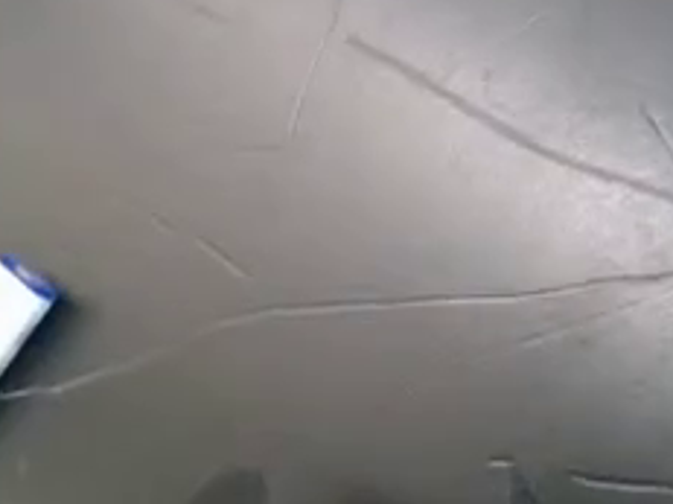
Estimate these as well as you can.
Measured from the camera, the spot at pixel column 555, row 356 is 12.1 cm away.
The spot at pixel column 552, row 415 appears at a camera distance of 11.9 cm.
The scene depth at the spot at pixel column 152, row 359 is 13.5 cm.
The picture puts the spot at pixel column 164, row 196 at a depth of 14.1 cm.
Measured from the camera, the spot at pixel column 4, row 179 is 15.0 cm away.
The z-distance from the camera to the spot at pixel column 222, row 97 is 14.3 cm.
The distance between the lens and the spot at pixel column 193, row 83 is 14.4 cm.
